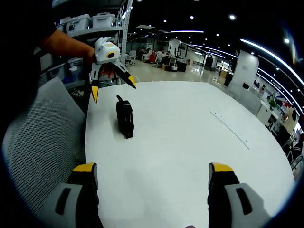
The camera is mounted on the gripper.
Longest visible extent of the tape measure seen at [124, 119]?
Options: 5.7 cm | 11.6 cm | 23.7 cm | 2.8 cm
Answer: 11.6 cm
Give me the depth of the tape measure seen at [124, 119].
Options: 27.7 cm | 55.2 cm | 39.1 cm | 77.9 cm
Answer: 27.7 cm
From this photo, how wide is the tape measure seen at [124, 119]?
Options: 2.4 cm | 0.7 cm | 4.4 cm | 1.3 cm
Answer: 4.4 cm
